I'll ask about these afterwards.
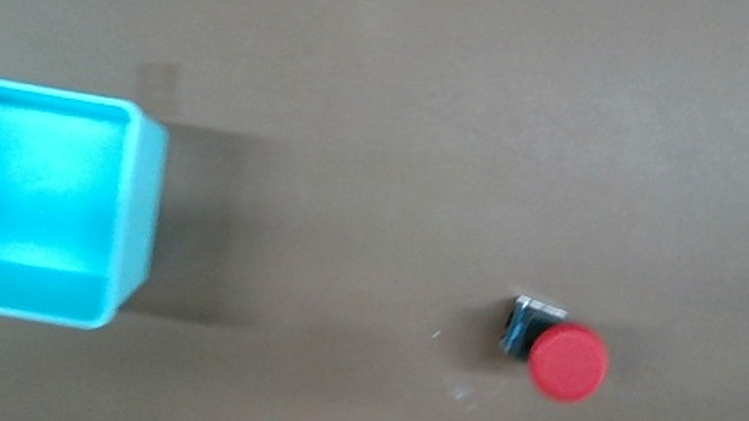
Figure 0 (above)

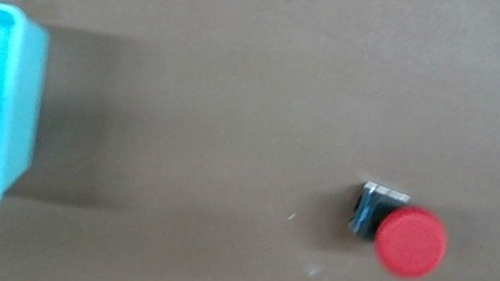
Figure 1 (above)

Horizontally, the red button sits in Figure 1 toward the right.
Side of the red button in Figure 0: right.
